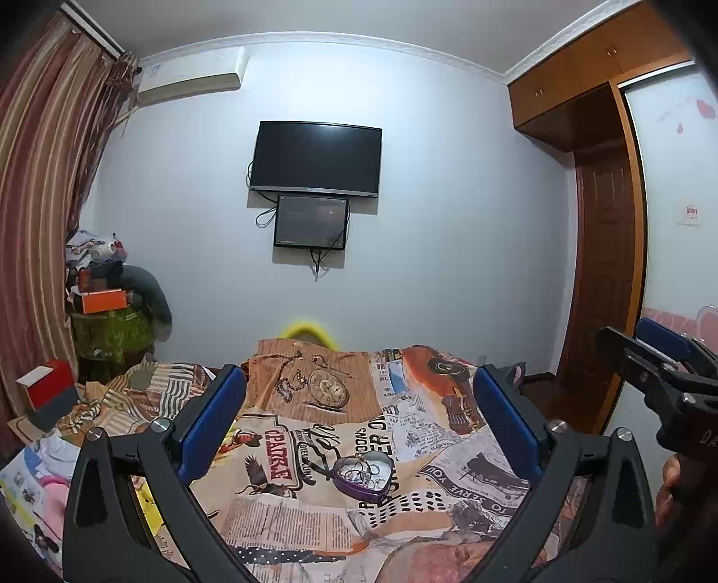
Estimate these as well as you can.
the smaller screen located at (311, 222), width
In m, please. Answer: 0.393 m.
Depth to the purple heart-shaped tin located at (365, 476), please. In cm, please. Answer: 37.7 cm.
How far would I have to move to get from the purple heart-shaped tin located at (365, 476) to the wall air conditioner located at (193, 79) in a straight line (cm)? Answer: 212.7 cm.
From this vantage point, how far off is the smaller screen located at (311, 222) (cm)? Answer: 146.2 cm.
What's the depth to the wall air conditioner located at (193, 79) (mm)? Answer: 1141 mm.
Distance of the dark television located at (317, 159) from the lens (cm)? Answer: 142.1 cm.
